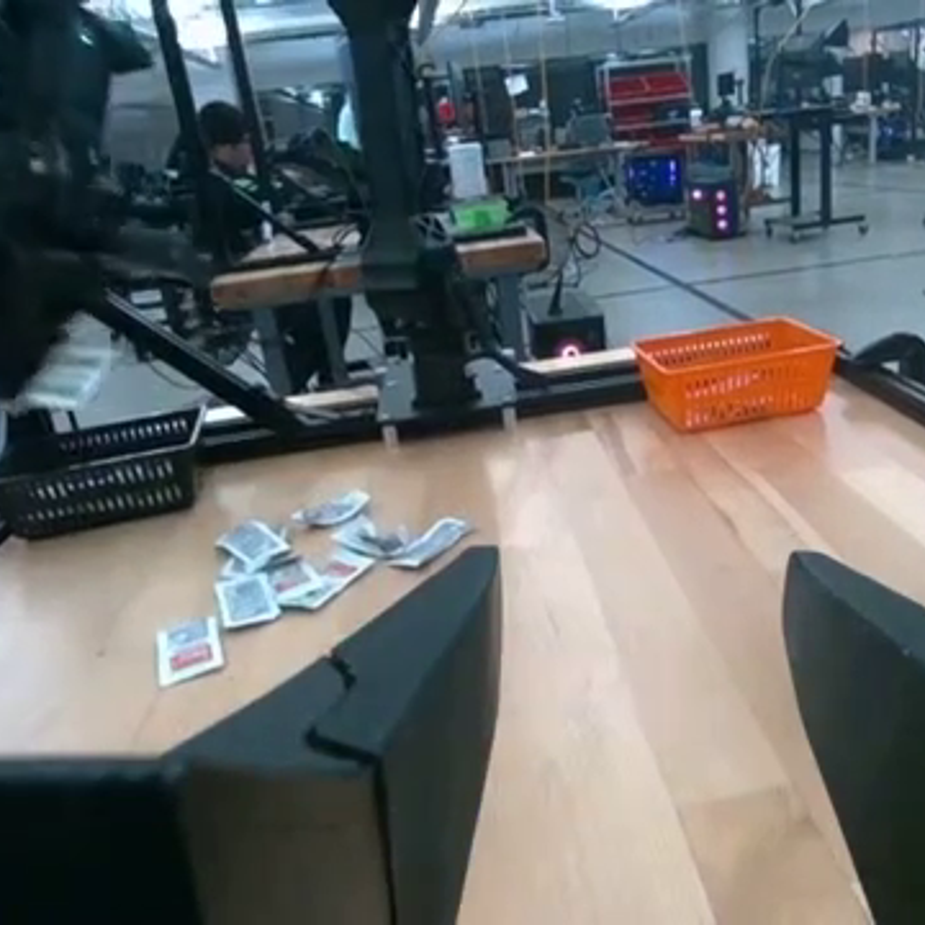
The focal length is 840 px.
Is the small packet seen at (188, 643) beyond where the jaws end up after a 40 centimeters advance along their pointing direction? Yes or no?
no
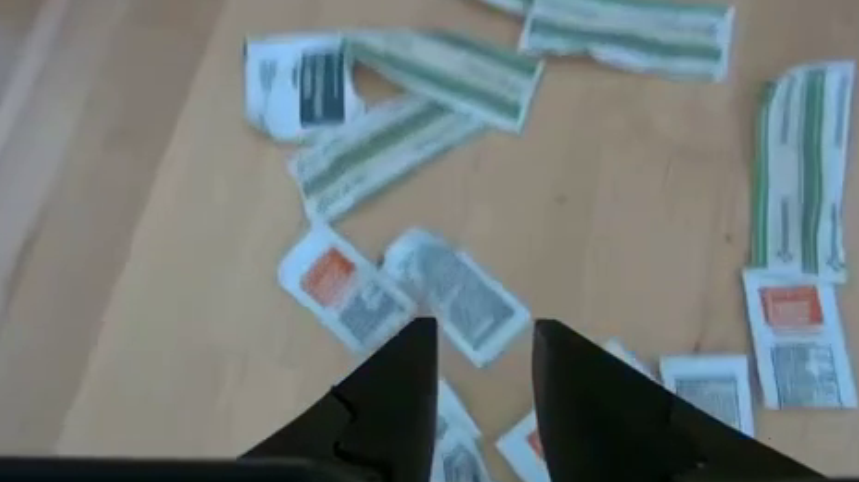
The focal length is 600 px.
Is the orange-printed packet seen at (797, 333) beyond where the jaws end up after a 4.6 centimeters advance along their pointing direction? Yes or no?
yes
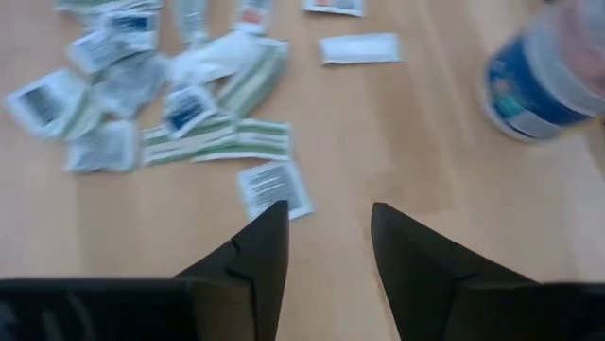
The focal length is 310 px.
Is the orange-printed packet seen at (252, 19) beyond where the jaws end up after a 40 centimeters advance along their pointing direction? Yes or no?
no
